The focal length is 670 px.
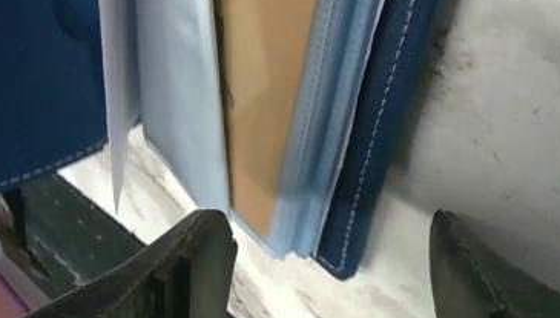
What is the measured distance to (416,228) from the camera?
0.156 metres

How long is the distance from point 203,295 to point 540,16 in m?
0.076

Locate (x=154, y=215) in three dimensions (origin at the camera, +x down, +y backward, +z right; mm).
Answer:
(22, -262, -47)

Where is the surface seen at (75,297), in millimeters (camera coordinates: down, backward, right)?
(20, -99, -29)

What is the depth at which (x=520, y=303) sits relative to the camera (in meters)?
0.087

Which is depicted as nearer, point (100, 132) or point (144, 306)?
point (144, 306)

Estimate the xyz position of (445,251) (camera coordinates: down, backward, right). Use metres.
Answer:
(0.016, -0.116, 0.030)

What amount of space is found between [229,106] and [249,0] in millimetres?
30

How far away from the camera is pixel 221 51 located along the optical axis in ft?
0.489

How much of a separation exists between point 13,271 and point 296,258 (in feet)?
1.015

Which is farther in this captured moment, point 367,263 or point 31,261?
point 31,261

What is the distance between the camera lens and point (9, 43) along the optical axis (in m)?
0.168

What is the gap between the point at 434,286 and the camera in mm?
132

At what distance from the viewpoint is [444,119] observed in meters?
0.133

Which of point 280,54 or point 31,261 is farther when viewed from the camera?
point 31,261

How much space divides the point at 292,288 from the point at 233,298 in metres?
0.041

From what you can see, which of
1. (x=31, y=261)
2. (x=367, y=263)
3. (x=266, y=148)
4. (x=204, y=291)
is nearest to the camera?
(x=204, y=291)

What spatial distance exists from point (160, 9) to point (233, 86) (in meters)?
0.026

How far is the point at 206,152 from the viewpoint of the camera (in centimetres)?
16.9

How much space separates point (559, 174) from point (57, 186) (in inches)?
10.10

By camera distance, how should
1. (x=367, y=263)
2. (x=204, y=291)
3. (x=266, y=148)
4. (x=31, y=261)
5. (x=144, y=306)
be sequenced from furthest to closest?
(x=31, y=261), (x=367, y=263), (x=266, y=148), (x=204, y=291), (x=144, y=306)

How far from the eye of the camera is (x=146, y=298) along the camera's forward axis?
0.096 metres

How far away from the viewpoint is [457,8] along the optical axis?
0.386 feet
